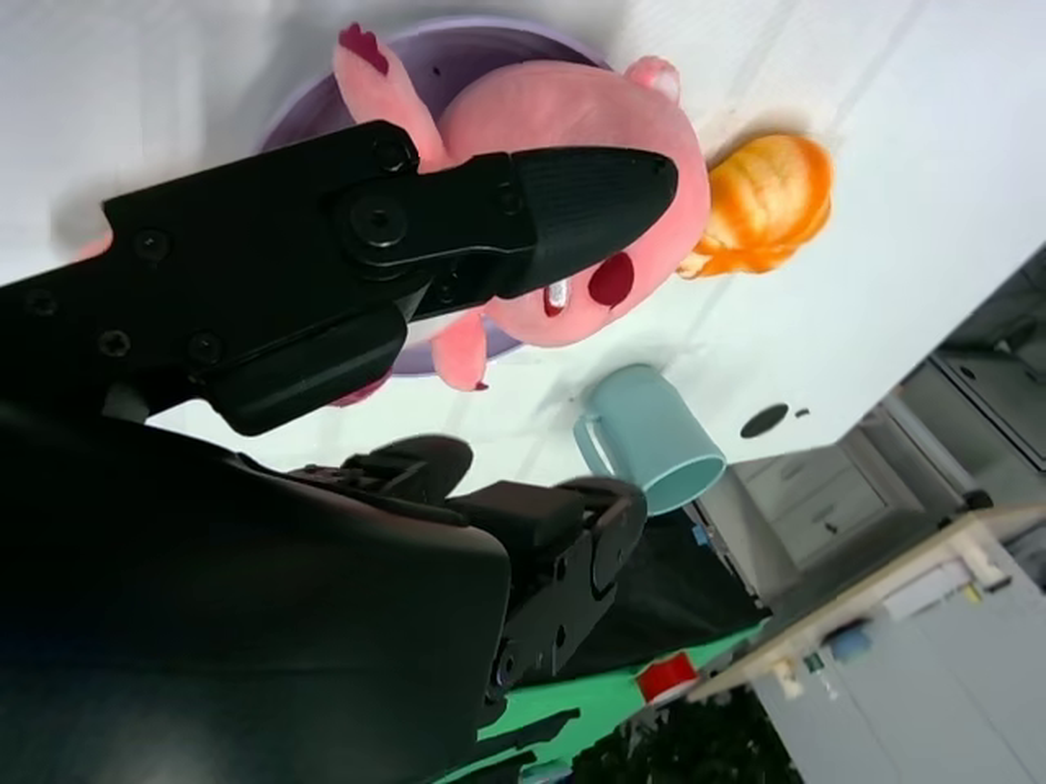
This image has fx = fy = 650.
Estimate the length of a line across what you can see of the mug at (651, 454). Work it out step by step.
Physical span ~ 11.3 cm
Opposite edges: (600, 383), (685, 502)
Apparent span = sqrt((685 - 600)**2 + (502 - 383)**2) = 146 px
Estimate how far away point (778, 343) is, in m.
0.56
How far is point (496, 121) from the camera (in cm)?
22.5
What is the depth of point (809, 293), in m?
0.51
